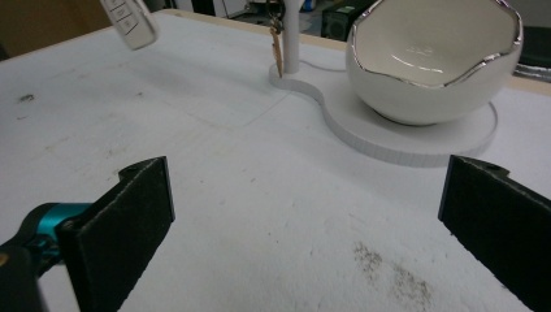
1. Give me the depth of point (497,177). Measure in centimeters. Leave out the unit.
7.2
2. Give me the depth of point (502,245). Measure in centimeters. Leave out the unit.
7.0
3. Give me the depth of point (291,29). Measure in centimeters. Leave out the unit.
32.2
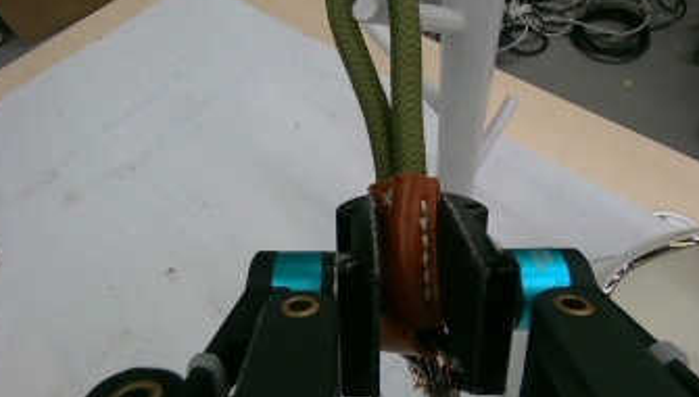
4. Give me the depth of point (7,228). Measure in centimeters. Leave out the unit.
37.2
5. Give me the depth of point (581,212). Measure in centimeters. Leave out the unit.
31.1
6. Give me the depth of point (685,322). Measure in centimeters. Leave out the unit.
22.1
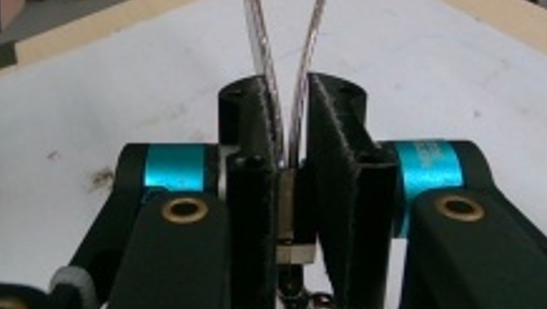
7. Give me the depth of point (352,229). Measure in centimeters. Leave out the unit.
7.9
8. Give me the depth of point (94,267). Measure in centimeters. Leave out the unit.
6.8
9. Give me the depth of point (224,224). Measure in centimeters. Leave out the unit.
6.5
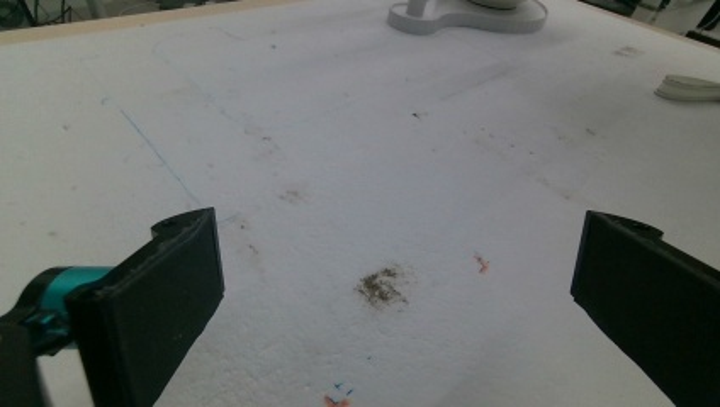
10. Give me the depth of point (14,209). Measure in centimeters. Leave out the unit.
17.7
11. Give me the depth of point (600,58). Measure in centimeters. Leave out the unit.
43.1
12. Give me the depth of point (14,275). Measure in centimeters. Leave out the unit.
15.3
